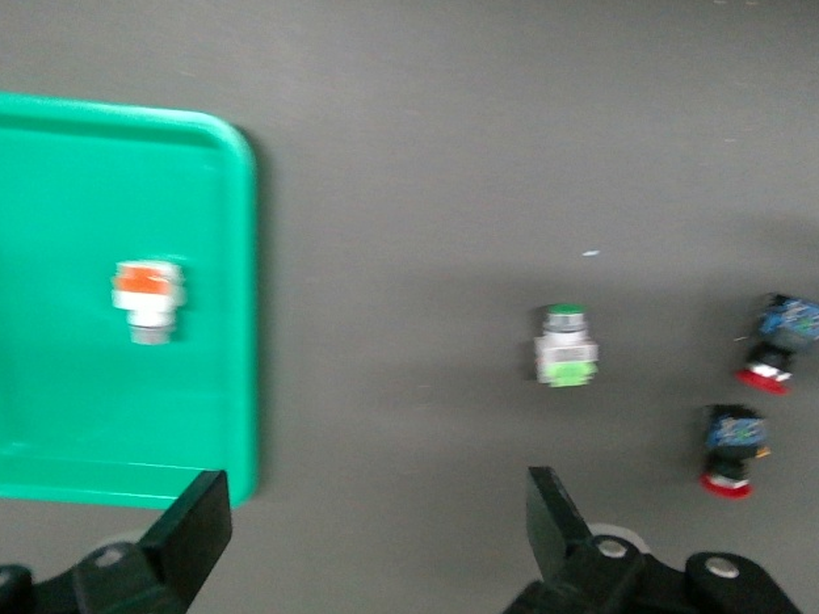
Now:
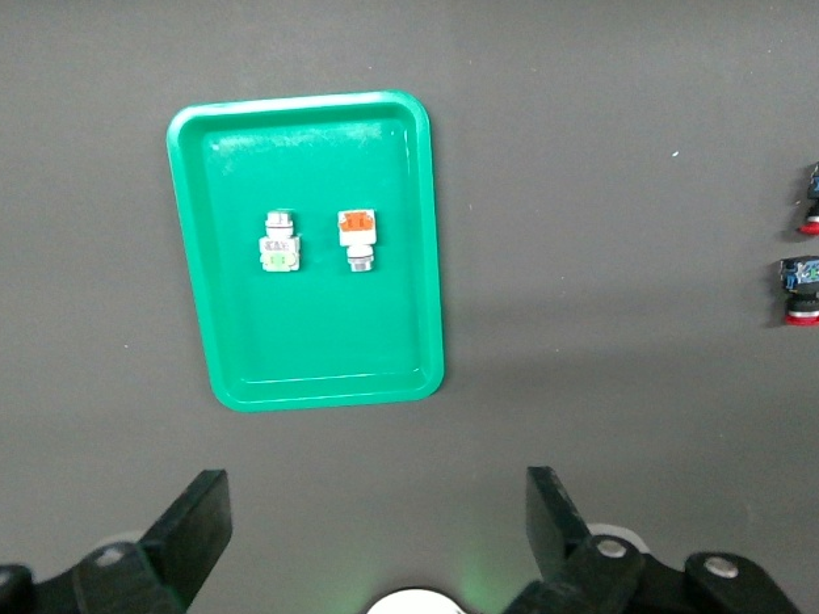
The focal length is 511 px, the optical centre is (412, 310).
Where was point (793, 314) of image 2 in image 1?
[710, 478]
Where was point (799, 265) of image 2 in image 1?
[726, 422]
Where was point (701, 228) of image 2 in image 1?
[612, 352]
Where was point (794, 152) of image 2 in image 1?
[743, 275]
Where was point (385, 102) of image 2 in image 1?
[190, 127]
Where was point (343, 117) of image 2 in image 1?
[142, 136]
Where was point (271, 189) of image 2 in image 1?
[43, 215]
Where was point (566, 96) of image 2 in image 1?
[452, 155]
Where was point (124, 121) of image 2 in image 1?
out of view
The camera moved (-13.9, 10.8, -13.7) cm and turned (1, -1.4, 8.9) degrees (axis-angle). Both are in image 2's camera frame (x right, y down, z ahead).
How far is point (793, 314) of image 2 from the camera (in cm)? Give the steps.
In image 1: (710, 478)
Lens distortion: small
With the camera's turn undone = (710, 478) rotated by (-1, 1.4, -8.9) degrees = (752, 440)
Shift in y = 440 - 314 = 126 px
Pixels from centre = 440 - 310 = 130 px
Depth = (focal length × move down - pixels from centre × move ahead) / shift = (511 × 10.8 - 130 × (-13.7)) / 126 = (5518.8 - (-1781)) / 126 = 7299.8 / 126 = 57.9 cm
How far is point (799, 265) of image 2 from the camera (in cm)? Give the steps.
In image 1: (726, 422)
Lens distortion: small
With the camera's turn undone = (726, 422) rotated by (-1, 1.4, -8.9) degrees = (759, 381)
Shift in y = 381 - 265 = 116 px
Pixels from centre = 381 - 310 = 71 px
Depth = (focal length × move down - pixels from centre × move ahead) / shift = (511 × 10.8 - 71 × (-13.7)) / 116 = (5518.8 - (-972.7)) / 116 = 6491.5 / 116 = 56.0 cm
